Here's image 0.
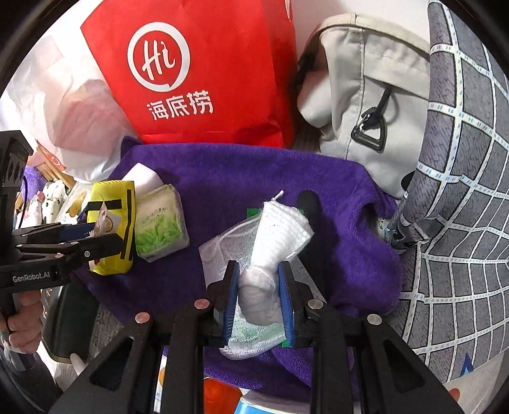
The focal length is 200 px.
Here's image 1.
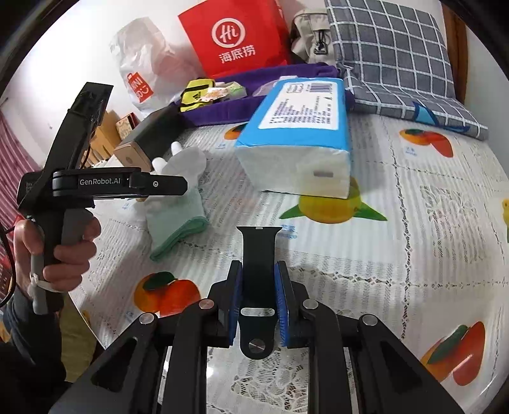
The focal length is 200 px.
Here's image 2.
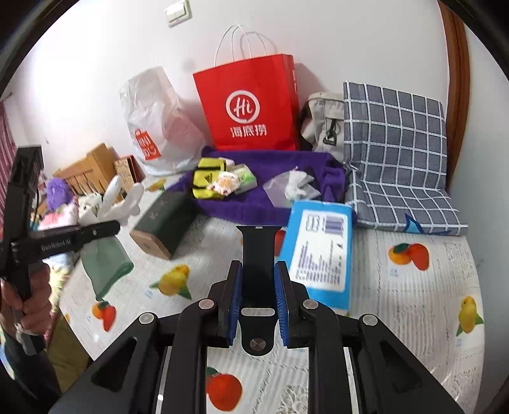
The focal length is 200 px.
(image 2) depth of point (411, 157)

31.3 cm

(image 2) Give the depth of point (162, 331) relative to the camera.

6.1 cm

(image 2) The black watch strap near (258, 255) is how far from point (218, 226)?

24.8 cm

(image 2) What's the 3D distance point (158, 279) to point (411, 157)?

55.5 cm

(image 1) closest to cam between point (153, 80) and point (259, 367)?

point (259, 367)

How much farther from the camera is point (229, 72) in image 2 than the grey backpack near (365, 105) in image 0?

22.1 cm

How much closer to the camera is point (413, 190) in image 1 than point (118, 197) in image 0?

3.6 cm

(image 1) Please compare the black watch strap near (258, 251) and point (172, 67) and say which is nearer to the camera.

the black watch strap near (258, 251)

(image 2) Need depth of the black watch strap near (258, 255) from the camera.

12.9 cm

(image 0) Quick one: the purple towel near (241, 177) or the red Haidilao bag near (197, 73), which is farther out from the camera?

the purple towel

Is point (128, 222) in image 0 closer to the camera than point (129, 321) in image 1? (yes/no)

no

